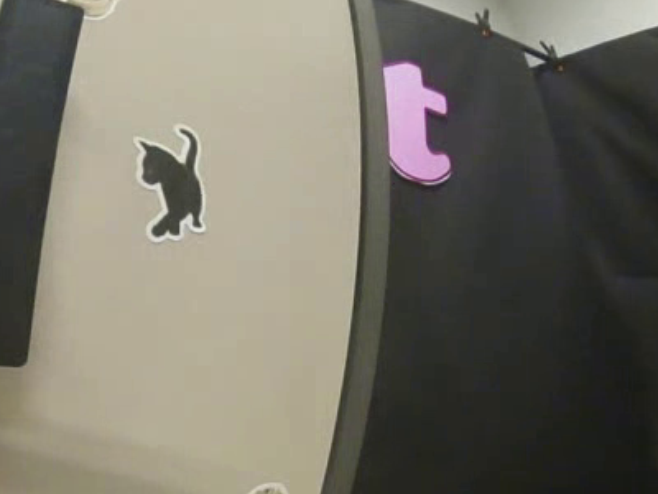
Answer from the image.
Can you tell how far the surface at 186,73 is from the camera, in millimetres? 251 millimetres.
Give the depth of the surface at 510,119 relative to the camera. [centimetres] 112.6 centimetres.
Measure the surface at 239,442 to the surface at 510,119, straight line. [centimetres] 109.4 centimetres.
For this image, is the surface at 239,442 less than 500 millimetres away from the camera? Yep.
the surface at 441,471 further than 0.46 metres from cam Yep.
